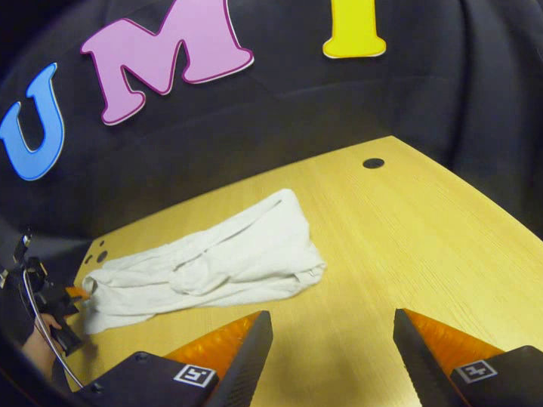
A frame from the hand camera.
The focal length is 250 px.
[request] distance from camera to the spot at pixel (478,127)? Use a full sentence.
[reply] The camera sees the spot at pixel (478,127) at a depth of 0.485 metres.
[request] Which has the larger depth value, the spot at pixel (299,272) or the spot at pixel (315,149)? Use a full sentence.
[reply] From the camera's viewpoint, the farther of the spot at pixel (299,272) and the spot at pixel (315,149) is the spot at pixel (315,149).
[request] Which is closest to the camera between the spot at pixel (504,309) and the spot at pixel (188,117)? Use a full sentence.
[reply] For the spot at pixel (504,309) versus the spot at pixel (188,117), closer to the camera is the spot at pixel (504,309).
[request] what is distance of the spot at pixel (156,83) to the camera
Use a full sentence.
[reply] Looking through the camera, the spot at pixel (156,83) is about 0.421 metres away.
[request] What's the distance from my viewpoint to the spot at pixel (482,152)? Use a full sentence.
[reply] The camera sees the spot at pixel (482,152) at a depth of 0.505 metres.
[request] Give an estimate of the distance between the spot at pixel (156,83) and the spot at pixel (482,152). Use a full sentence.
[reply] The estimated distance from the spot at pixel (482,152) to the spot at pixel (156,83) is 0.898 metres.
